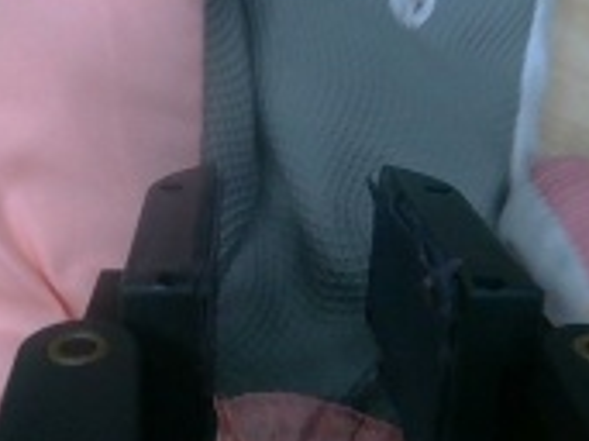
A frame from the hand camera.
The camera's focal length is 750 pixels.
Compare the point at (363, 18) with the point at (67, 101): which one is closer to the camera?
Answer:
The point at (67, 101).
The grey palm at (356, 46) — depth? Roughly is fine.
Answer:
Approx. 12 cm.
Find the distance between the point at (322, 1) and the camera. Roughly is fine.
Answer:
Approx. 12 cm.
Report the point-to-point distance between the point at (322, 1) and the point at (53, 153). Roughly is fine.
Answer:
Approx. 6 cm.
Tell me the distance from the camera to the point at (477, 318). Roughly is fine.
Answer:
Approx. 7 cm.
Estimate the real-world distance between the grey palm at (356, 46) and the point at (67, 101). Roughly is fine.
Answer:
Approx. 5 cm.
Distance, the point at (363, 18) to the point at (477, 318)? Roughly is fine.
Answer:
Approx. 7 cm.
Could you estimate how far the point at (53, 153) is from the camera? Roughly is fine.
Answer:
Approx. 9 cm.
